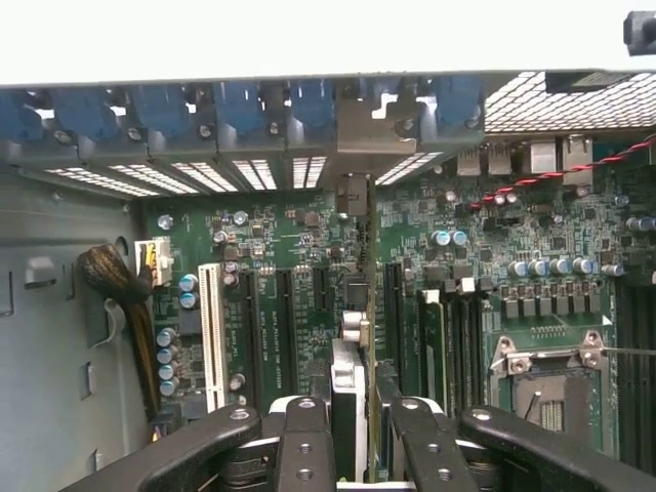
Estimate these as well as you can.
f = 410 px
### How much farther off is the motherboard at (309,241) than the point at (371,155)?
About 10.2 cm

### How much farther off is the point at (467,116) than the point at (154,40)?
About 4.0 cm

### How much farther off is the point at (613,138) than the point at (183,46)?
About 14.5 cm

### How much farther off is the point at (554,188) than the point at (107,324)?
About 5.4 cm

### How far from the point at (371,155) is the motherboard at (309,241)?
About 10.8 cm

